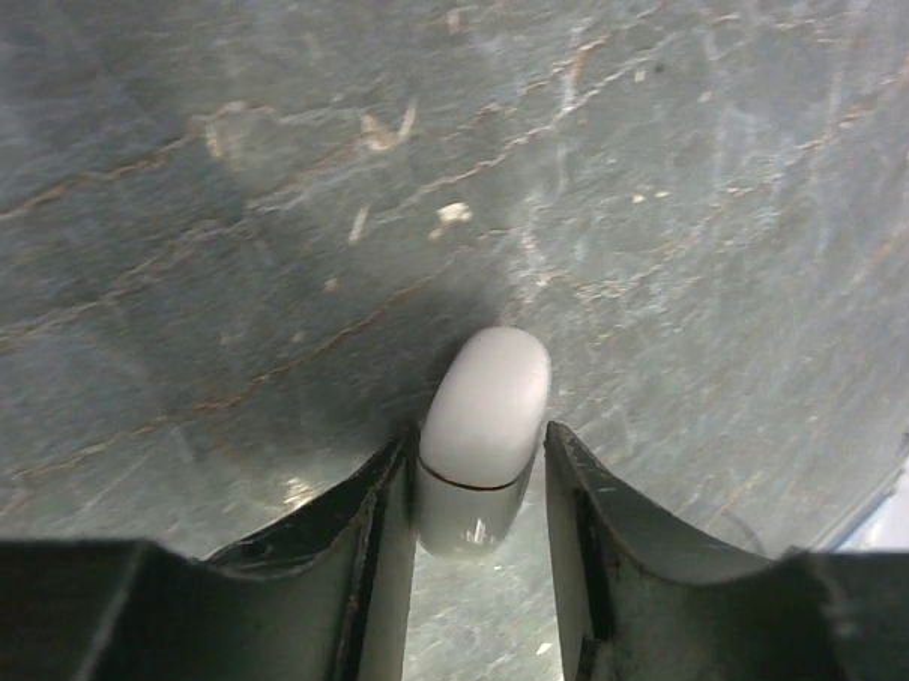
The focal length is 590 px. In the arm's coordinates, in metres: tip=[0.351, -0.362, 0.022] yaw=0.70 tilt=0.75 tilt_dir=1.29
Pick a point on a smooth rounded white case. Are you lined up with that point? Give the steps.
Smooth rounded white case: pixel (489, 378)
Where the gripper would land, going straight down: (482, 437)
Error right in the picture ≈ -0.006 m
Error up in the picture ≈ 0.023 m
Picture right, in the arm's axes = (cos(yaw), sin(yaw)) = (cos(0.70), sin(0.70)) = (0.765, 0.644)
Picture up, in the arm's axes = (-sin(yaw), cos(yaw)) = (-0.644, 0.765)
Move = error right * picture right + error up * picture up = -0.006 * (0.765, 0.644) + 0.023 * (-0.644, 0.765) = (-0.019, 0.014) m
Target = tip + move = (0.351, -0.362) + (-0.019, 0.014) = (0.332, -0.348) m
Distance to move = sqrt((-0.019)^2 + 0.014^2) = 0.024 m
Lined up (within 0.02 m)? 0.024 >= 0.02, so no
